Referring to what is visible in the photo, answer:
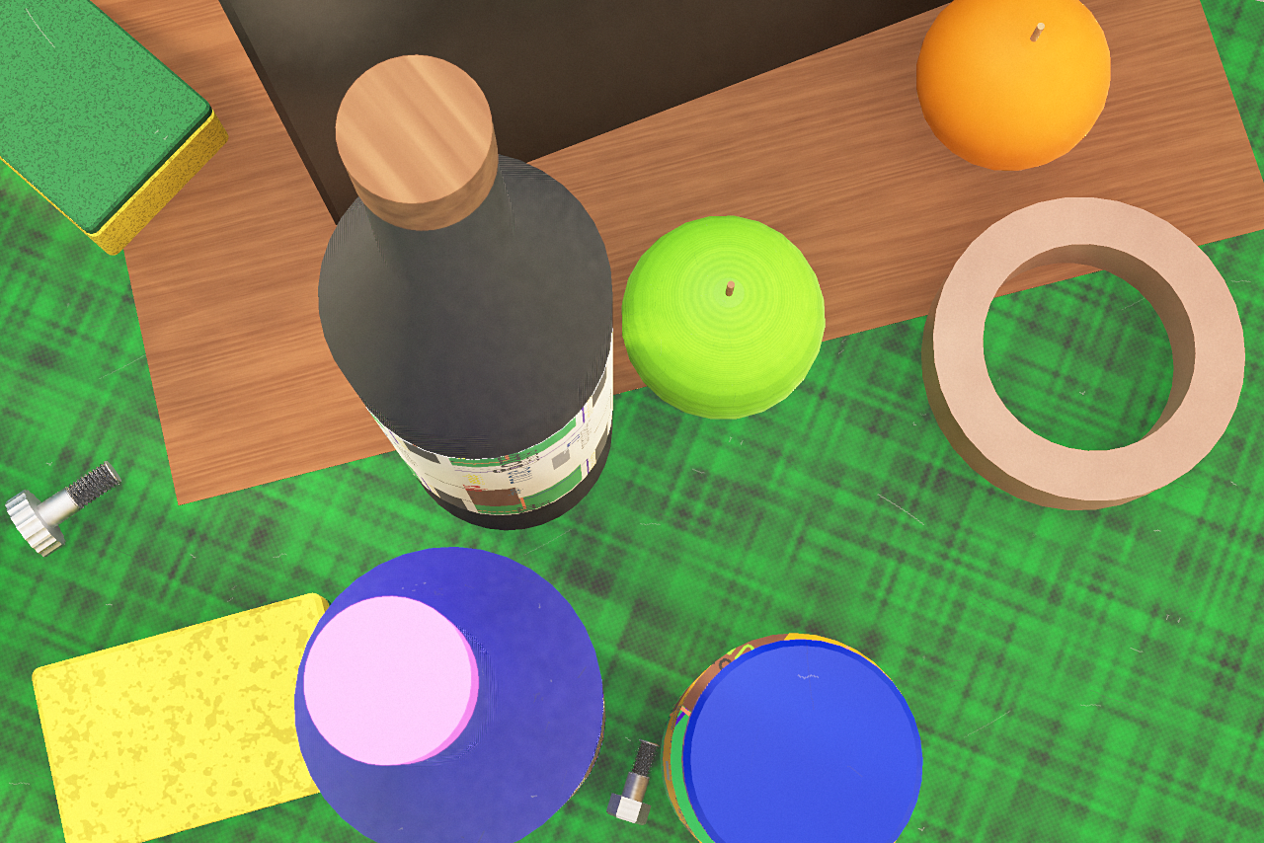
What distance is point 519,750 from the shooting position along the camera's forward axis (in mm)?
380

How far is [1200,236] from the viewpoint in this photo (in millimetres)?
636

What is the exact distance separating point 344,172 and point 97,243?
10.5cm

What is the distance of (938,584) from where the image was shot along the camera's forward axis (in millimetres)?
609

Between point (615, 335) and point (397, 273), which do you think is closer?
point (397, 273)

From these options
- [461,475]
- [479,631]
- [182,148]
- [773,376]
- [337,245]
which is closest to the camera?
[479,631]

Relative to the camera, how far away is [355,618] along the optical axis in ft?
1.002

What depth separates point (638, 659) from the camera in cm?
60.3

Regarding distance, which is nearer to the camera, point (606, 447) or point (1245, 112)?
point (606, 447)

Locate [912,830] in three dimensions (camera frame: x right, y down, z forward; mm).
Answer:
(99, 144, 593)

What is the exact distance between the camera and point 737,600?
0.608 m

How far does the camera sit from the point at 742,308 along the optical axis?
561 mm

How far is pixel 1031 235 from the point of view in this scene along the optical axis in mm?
610

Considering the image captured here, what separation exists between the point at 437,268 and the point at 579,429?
134 millimetres

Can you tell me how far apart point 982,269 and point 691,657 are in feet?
0.570

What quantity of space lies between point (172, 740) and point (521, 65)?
255mm

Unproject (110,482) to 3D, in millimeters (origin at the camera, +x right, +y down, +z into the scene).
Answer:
(-185, 22, 599)
